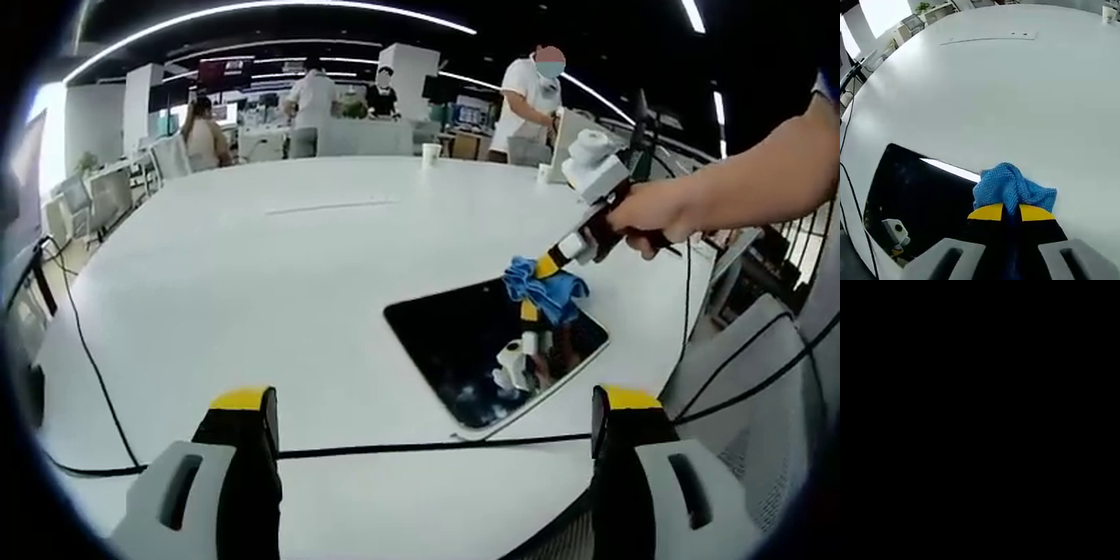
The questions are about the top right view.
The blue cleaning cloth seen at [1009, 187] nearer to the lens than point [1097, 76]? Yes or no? yes
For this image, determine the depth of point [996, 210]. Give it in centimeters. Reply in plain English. The distance from the camera to point [996, 210] is 9.4 centimeters.
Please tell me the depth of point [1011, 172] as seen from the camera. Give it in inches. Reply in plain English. From where the picture was taken, point [1011, 172] is about 4.7 inches away.
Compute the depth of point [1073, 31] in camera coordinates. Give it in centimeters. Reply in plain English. Point [1073, 31] has a depth from the camera of 27.6 centimeters.
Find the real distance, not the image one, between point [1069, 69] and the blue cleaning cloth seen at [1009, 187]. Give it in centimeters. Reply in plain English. The segment joining point [1069, 69] and the blue cleaning cloth seen at [1009, 187] has a length of 22.1 centimeters.
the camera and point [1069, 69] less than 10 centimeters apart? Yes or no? no
